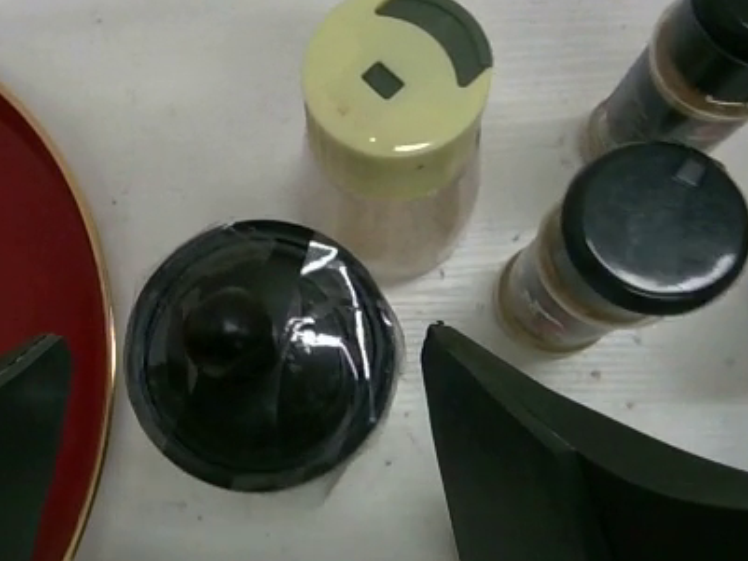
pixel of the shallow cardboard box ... shallow cardboard box not visible
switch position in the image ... not in frame
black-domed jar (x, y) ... (262,353)
